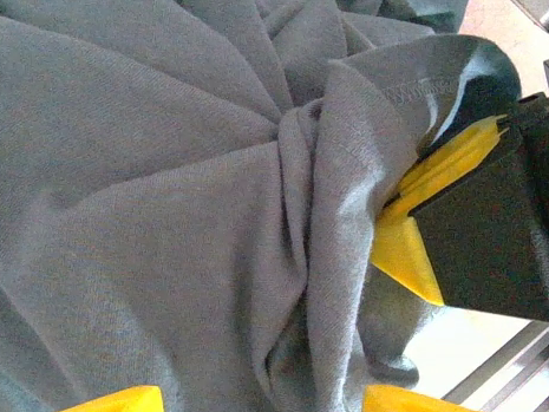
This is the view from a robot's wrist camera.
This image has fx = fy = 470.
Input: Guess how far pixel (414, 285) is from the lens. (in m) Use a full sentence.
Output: Pixel (414, 285) lies at roughly 0.155 m from the camera.
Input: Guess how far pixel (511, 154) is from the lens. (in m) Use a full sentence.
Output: Pixel (511, 154) lies at roughly 0.125 m from the camera.
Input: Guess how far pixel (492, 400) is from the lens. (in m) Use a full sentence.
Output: Pixel (492, 400) lies at roughly 0.287 m from the camera.
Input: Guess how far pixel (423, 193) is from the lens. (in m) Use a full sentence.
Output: Pixel (423, 193) lies at roughly 0.147 m from the camera.
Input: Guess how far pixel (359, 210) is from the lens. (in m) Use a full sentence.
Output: Pixel (359, 210) lies at roughly 0.131 m from the camera.
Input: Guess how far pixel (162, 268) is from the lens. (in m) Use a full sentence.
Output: Pixel (162, 268) lies at roughly 0.131 m from the camera.
